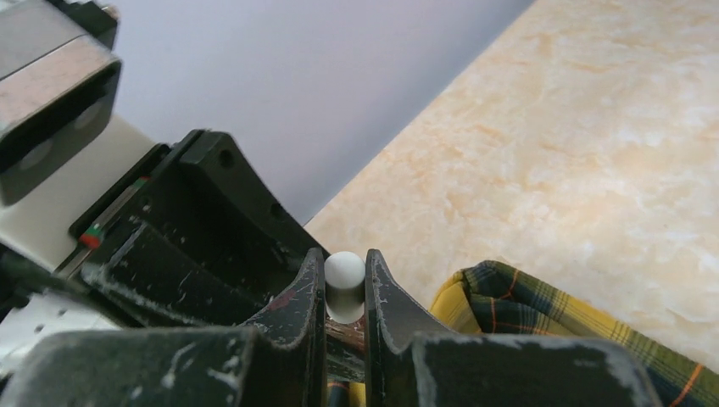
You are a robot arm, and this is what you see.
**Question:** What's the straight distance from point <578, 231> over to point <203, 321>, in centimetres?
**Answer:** ~36.9 cm.

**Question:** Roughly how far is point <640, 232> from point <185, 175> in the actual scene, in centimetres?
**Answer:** ~38.4 cm.

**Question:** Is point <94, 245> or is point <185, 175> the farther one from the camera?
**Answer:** Point <185, 175>.

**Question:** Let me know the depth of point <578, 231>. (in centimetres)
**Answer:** ~37.1 cm.

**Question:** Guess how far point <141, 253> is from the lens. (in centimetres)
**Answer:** ~11.5 cm.

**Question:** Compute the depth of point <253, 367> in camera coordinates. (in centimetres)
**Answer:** ~4.0 cm.

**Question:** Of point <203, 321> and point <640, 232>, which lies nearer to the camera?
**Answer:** Point <203, 321>.

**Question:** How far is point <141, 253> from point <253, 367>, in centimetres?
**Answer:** ~9.5 cm.

